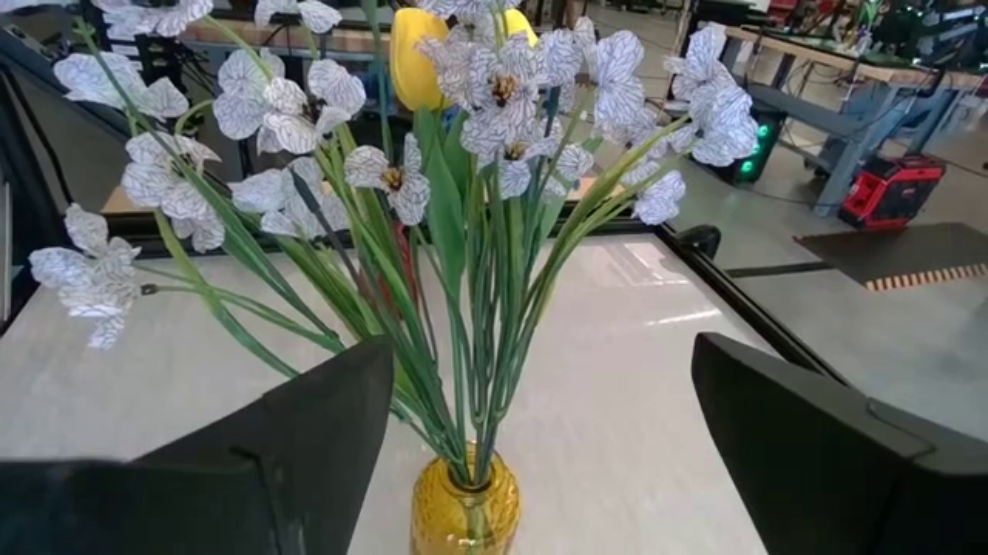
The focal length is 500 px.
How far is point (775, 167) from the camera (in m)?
3.664
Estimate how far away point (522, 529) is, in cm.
34.2
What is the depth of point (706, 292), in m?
0.619
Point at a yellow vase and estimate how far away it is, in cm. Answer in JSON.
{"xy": [465, 509], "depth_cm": 25.8}
